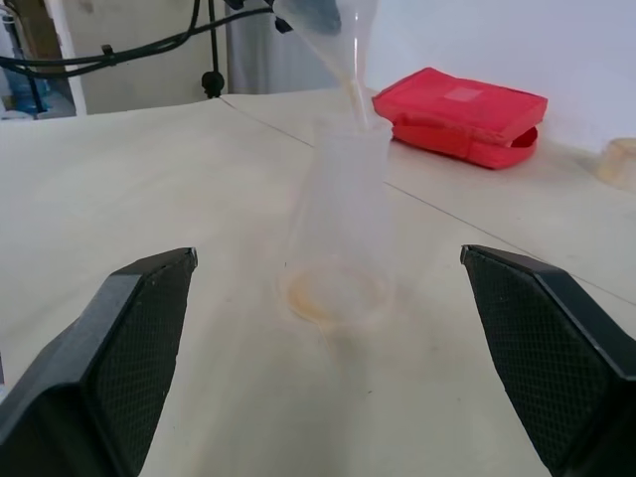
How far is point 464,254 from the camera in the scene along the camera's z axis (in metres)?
0.106

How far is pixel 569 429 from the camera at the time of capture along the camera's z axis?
63mm

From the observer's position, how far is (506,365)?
0.081m

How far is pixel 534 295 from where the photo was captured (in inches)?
2.83

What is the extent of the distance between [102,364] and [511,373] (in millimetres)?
75

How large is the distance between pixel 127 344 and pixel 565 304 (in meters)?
0.073

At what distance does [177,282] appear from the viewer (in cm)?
8.9

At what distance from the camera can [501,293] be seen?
3.31 inches

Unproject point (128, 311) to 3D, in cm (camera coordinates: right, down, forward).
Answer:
(-3.1, 1.2, 6.5)

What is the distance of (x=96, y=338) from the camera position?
60mm

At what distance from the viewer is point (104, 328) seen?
2.43 inches

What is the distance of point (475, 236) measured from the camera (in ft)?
1.297

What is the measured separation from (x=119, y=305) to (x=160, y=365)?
0.017 m

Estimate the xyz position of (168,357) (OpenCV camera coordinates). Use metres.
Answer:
(-0.030, 0.024, 0.080)

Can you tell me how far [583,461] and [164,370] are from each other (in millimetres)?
74

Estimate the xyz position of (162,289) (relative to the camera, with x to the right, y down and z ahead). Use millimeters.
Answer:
(-30, 11, 79)
